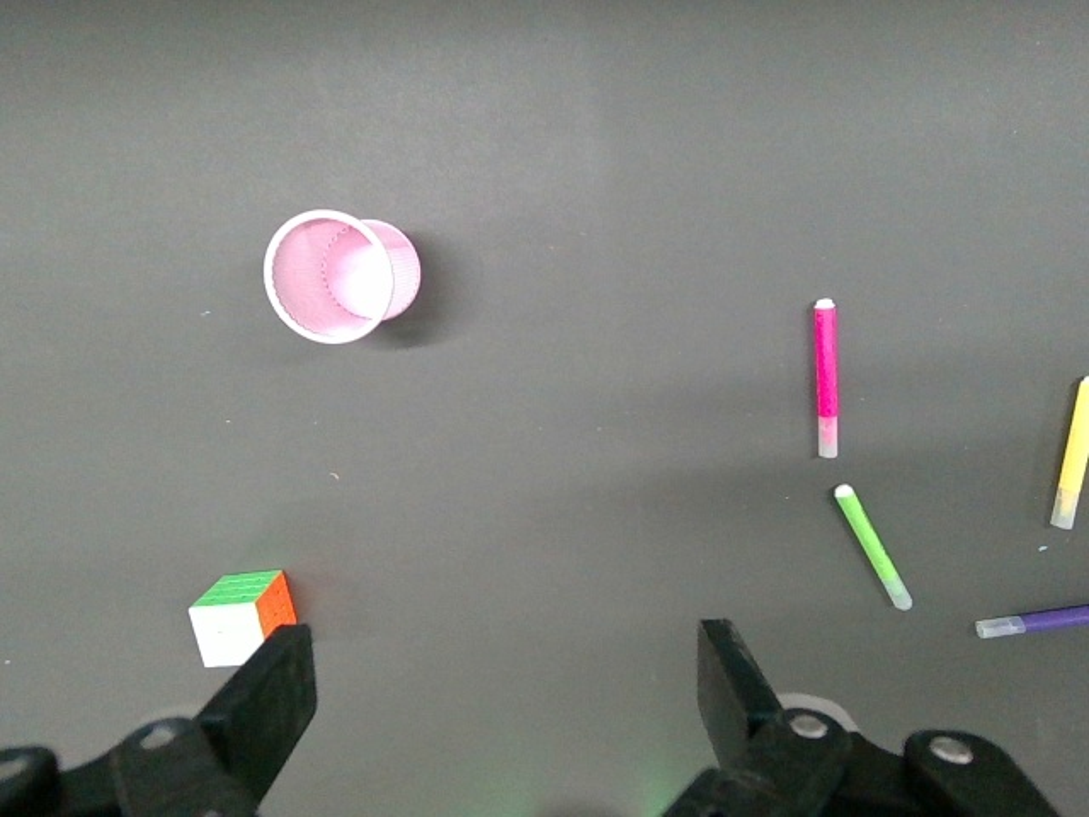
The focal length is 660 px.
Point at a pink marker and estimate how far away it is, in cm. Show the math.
Position in the image: (826, 344)
Endpoints: (824, 298), (828, 456)
Apparent span = sqrt((828 - 824)^2 + (456 - 298)^2) = 158 px
Actual span ≈ 13.3 cm
Depth = focal length * actual span / apparent span = 660 * 13.3 / 158 = 55.6 cm
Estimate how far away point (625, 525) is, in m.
0.586
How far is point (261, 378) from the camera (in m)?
0.567
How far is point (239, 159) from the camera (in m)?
0.521
